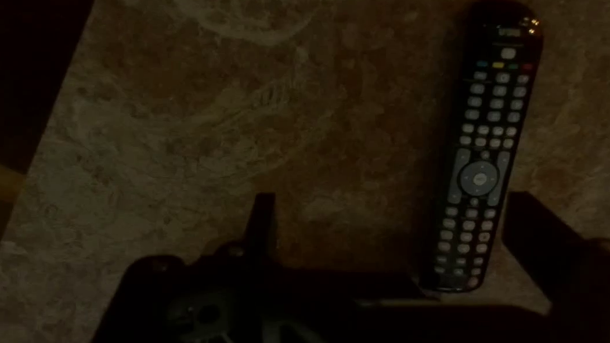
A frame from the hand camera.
In reality, the black remote is 0.043 meters wide.
From the look of it, the black remote is 0.252 meters from the camera.
